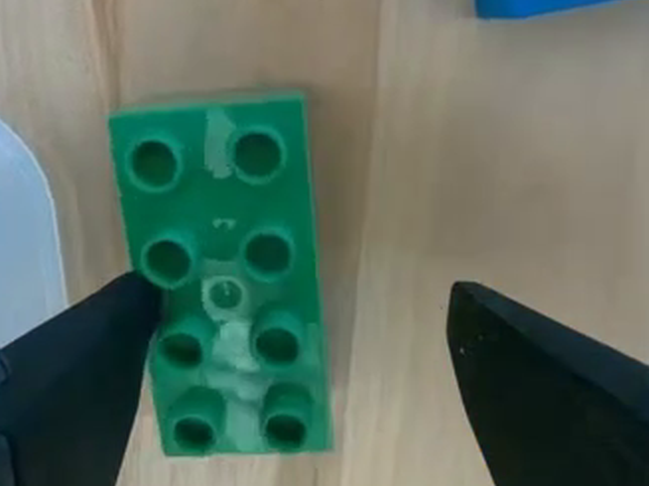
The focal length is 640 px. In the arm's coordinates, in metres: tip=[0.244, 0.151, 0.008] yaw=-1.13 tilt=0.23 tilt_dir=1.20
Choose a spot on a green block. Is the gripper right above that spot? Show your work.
Green block: pixel (221, 300)
Where the gripper would land: (301, 308)
Error right in the image: about -0.013 m
Error up in the image: about 0.002 m
Image right, in the arm's axes = (cos(yaw), sin(yaw)) = (cos(-1.13), sin(-1.13)) = (0.427, -0.904)
Image up, in the arm's axes = (-sin(yaw), cos(yaw)) = (0.904, 0.427)
Move = error right * image right + error up * image up = -0.013 * (0.427, -0.904) + 0.002 * (0.904, 0.427) = (-0.004, 0.013) m
New position = tip + move = (0.244, 0.151) + (-0.004, 0.013) = (0.240, 0.164) m
Distance to move = sqrt((-0.004)^2 + 0.013^2) = 0.014 m
Lined up (within 0.02 m)? 0.014 < 0.02, so yes
